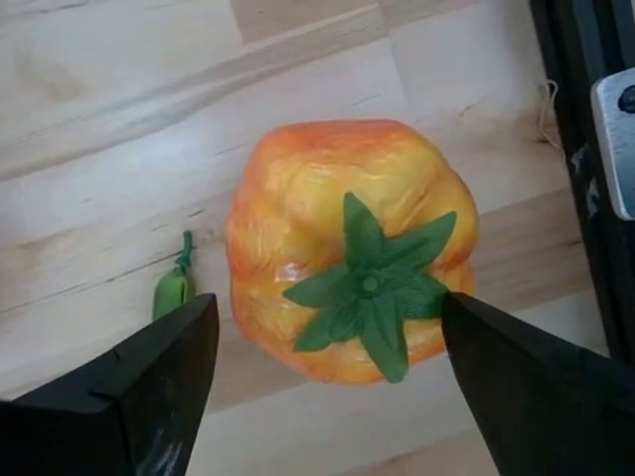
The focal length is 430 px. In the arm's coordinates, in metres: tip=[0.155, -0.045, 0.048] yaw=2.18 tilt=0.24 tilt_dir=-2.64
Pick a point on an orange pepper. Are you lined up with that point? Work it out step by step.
Orange pepper: pixel (355, 249)
Where the gripper would land: (334, 313)
Gap right in the picture ≈ 0.004 m
Gap up in the picture ≈ 0.017 m
Picture right, in the arm's axes = (cos(yaw), sin(yaw)) = (cos(2.18), sin(2.18)) = (-0.572, 0.820)
Picture up, in the arm's axes = (-sin(yaw), cos(yaw)) = (-0.820, -0.572)
Move = gap right × picture right + gap up × picture up = 0.004 × (-0.572, 0.820) + 0.017 × (-0.820, -0.572) = (-0.016, -0.006) m
New position = tip + move = (0.155, -0.045) + (-0.016, -0.006) = (0.139, -0.051) m
Length of the move = √((-0.016)² + (-0.006)²) = 0.017 m
Lined up (within 0.02 m)? 0.017 < 0.02, so yes
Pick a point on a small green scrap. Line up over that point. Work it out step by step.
Small green scrap: pixel (169, 290)
Where the gripper would land: (334, 313)
Gap right in the picture ≈ -0.055 m
Gap up in the picture ≈ -0.008 m, ignoring height (the point only appears above the landing spot because of the viewpoint)
Picture right, in the arm's axes = (cos(yaw), sin(yaw)) = (cos(2.18), sin(2.18)) = (-0.572, 0.820)
Picture up, in the arm's axes = (-sin(yaw), cos(yaw)) = (-0.820, -0.572)
Move = gap right × picture right + gap up × picture up = -0.055 × (-0.572, 0.820) + (-0.008) × (-0.820, -0.572) = (0.038, -0.041) m
New position = tip + move = (0.155, -0.045) + (0.038, -0.041) = (0.193, -0.086) m
Length of the move = √(0.038² + (-0.041)²) = 0.056 m
Already lined up (within 0.02 m)? 0.056 ≥ 0.02, so no
